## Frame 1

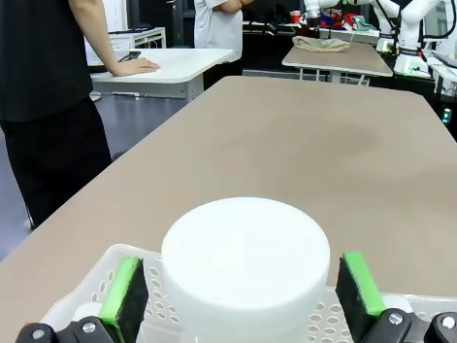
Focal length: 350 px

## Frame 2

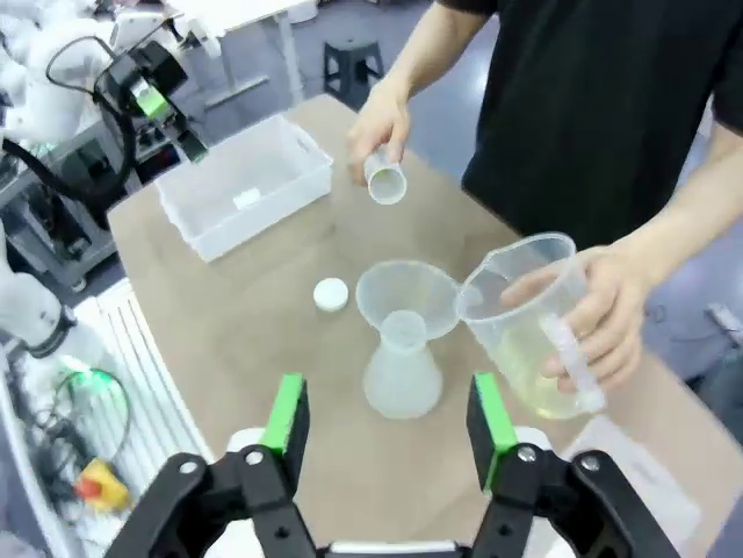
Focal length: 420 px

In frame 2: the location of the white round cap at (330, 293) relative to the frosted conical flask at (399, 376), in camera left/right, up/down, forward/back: 95 millimeters to the left, 93 millimeters up and 154 millimeters forward
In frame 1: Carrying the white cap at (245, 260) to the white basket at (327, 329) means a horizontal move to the right in the frame.
